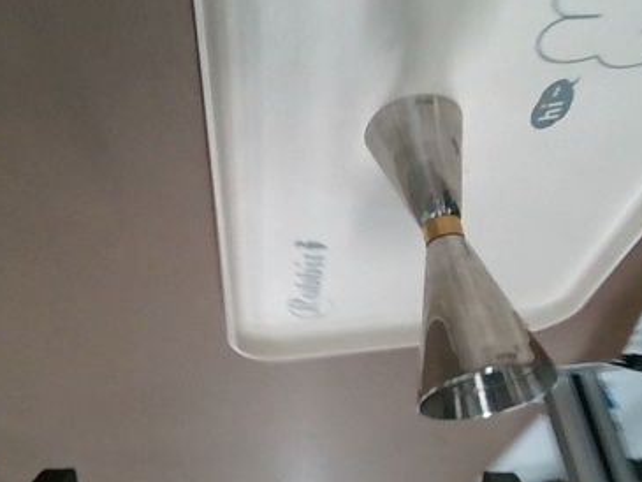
- I need to know which of the point at (477, 350) and the point at (635, 208) is farther from the camera.
- the point at (635, 208)
- Find the depth of the point at (74, 136).
- 261mm
- Can you tell if the point at (384, 326) is more than 200mm away from the camera?
- yes
- How far away does the point at (408, 477) sit from the point where this was shot?
- 813mm
- what depth is the point at (481, 16) at
- 237mm
- Measure the straight-line distance from the point at (481, 16) to the point at (74, 136).
- 156mm
- Guess how far the point at (324, 50) is from the lens.
- 240mm
